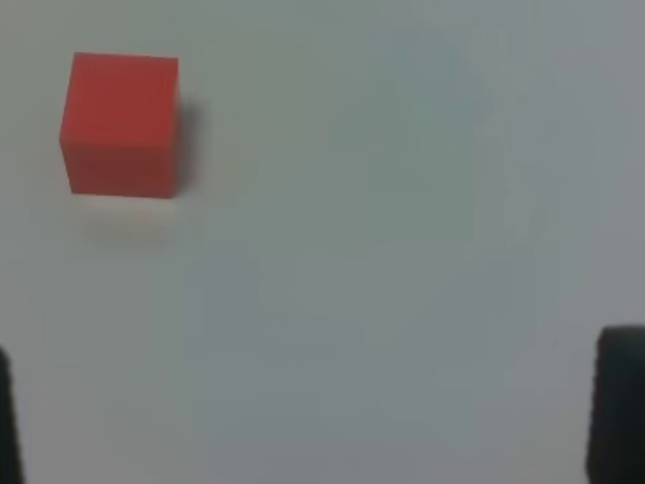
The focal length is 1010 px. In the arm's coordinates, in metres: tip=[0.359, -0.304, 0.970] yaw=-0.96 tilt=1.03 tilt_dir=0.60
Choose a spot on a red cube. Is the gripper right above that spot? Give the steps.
Red cube: at (120, 127)
Spot straight below the gripper: below the image
Offset right in the image ~ -0.052 m
Offset up in the image ~ 0.179 m
Image right, in the arm's axes = (cos(yaw), sin(yaw)) = (cos(-0.96), sin(-0.96)) = (0.574, -0.819)
Image up, in the arm's axes = (-sin(yaw), cos(yaw)) = (0.819, 0.574)
Move = offset right * image right + offset up * image up = -0.052 * (0.574, -0.819) + 0.179 * (0.819, 0.574) = (0.117, 0.145) m
New position = tip + move = (0.359, -0.304) + (0.117, 0.145) = (0.476, -0.159) m
Length of the move = sqrt(0.117**2 + 0.145**2) = 0.186 m
Lined up (within 0.02 m)? 0.186 >= 0.02, so no
